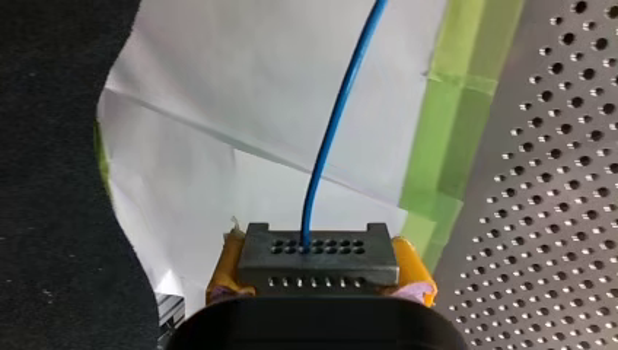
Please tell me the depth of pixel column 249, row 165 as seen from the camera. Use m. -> about 0.462 m
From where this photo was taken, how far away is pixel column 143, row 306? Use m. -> about 0.618 m
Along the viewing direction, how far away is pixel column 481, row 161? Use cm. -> about 35.5 cm
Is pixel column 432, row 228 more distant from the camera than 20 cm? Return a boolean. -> true
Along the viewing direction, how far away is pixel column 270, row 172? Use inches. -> about 17.9 in
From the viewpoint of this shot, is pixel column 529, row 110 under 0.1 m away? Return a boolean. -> false
